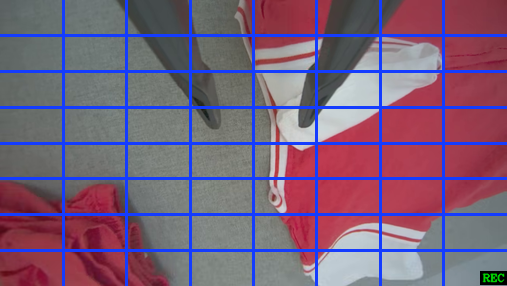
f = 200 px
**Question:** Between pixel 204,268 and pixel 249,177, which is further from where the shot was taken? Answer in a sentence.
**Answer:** Pixel 204,268 is further.

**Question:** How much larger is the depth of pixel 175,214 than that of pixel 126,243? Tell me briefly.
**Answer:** Around 1.3 inches, I think.

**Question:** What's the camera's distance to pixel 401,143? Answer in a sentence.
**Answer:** Pixel 401,143 sits about 7.5 inches away.

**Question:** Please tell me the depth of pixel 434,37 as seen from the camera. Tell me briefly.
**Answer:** 6.2 inches, roughly.

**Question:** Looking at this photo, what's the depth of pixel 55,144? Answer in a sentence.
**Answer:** I'd estimate 6.0 inches.

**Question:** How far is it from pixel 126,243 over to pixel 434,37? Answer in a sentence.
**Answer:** That's roughly 12.1 inches.

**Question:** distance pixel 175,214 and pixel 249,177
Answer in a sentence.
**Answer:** That's roughly 3.1 inches.

